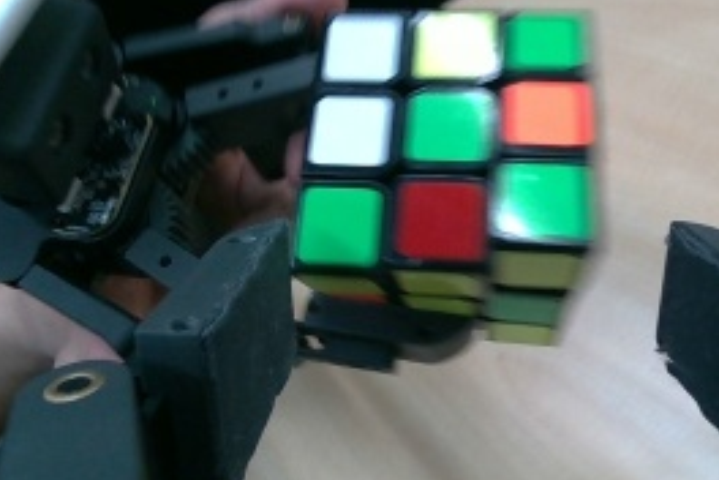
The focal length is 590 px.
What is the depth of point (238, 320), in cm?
7.2
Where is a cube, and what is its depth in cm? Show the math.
Pixel: (448, 195)
Opposite edges: (303, 177), (592, 177)
Apparent span = 592 − 303 = 289 px
Physical span ≈ 5.5 cm
Distance = focal length × physical span / apparent span = 590 × 5.5 / 289 = 11.2 cm
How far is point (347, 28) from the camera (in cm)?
12.9
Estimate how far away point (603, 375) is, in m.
0.232
